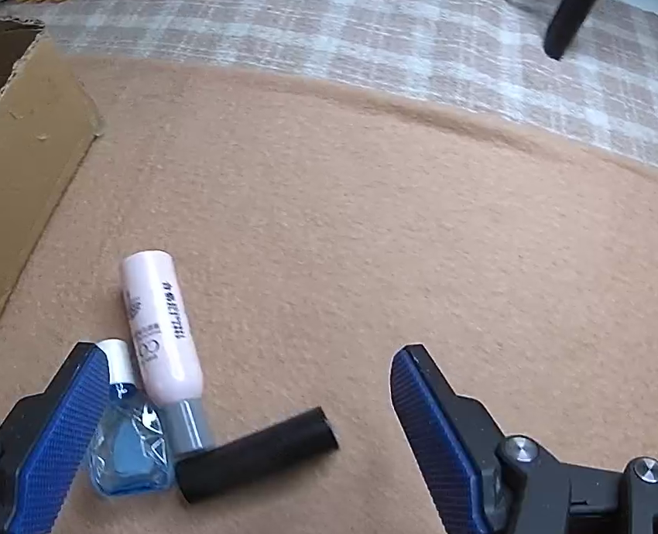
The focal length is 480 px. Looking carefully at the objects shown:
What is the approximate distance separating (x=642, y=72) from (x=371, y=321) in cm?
22.0

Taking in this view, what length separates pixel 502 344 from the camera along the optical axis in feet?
0.546

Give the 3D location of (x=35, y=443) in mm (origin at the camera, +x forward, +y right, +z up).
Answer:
(68, -50, -33)

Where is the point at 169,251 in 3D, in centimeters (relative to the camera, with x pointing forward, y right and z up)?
(18.1, -6.2, 0.6)

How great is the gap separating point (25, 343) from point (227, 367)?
0.284 feet

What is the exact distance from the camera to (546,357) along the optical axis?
164mm

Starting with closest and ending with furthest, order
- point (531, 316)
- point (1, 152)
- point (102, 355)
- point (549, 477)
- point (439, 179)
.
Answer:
point (549, 477) < point (102, 355) < point (1, 152) < point (531, 316) < point (439, 179)

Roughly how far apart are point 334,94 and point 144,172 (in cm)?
9.2

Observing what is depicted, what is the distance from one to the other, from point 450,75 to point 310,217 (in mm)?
103

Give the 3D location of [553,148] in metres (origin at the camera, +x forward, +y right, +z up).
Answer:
(0.196, 0.104, 0.051)

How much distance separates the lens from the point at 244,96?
0.683 ft

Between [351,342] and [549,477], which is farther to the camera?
[351,342]

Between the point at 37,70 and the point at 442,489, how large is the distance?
0.186 meters

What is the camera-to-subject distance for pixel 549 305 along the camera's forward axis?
0.171 m

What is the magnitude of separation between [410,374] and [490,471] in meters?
0.036

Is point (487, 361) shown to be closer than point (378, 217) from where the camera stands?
Yes

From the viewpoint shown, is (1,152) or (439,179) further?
(439,179)

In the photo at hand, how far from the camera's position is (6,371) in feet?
0.526

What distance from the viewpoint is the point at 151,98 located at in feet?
0.689

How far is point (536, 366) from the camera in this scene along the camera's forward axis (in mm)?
163

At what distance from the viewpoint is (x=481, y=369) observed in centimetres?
16.3

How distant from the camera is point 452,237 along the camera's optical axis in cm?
18.2

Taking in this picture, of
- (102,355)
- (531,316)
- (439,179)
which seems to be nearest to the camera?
(102,355)
